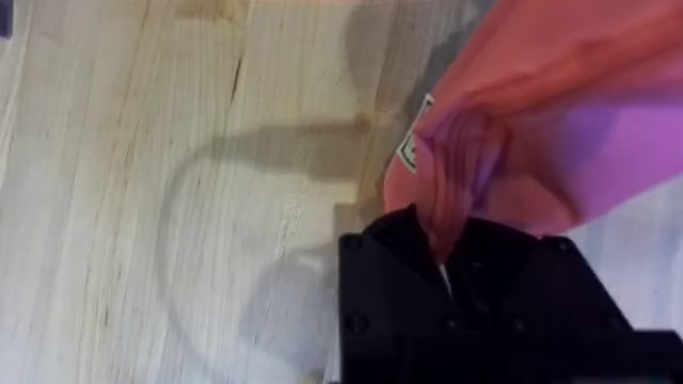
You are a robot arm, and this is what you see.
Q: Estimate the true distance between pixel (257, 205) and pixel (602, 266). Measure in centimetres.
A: roughly 22.3 cm
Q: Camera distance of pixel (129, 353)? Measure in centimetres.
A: That's 24.9 cm.
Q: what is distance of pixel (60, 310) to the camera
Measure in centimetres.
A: 25.0 cm from the camera.
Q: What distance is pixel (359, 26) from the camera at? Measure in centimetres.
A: 24.8 cm or so.
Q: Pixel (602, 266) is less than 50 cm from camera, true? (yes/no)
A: yes
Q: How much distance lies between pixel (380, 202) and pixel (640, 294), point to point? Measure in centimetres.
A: It's about 17.6 cm.
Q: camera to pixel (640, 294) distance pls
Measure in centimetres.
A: It's roughly 24.7 cm from the lens.
